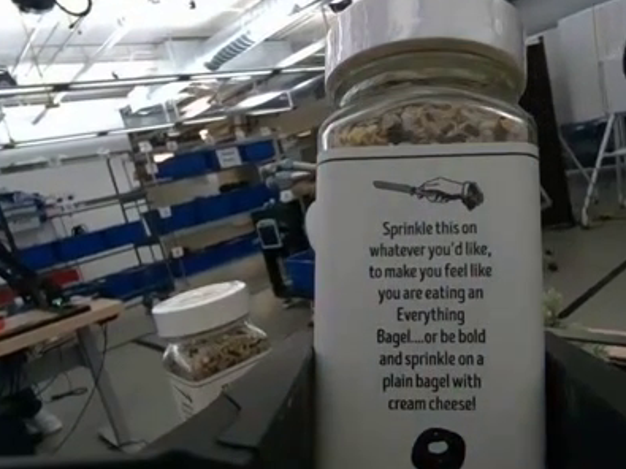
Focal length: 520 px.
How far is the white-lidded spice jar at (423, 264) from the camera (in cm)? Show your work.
Actual span ≈ 4.0 cm
Edge pixels: (316, 265), (538, 264)
Apparent span = √((538 − 316)² + (265 − 264)²) = 222 px
Depth = focal length × actual span / apparent span = 520 × 4.0 / 222 = 9.4 cm
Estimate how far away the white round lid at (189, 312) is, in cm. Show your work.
Actual span ≈ 4.3 cm
Edge pixels: (156, 322), (249, 296)
Apparent span = √((249 − 156)² + (322 − 296)²) = 97 px
Depth = focal length × actual span / apparent span = 520 × 4.3 / 97 = 23.1 cm
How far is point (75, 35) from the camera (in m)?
4.272
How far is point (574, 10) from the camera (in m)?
3.751
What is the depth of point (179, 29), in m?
4.689
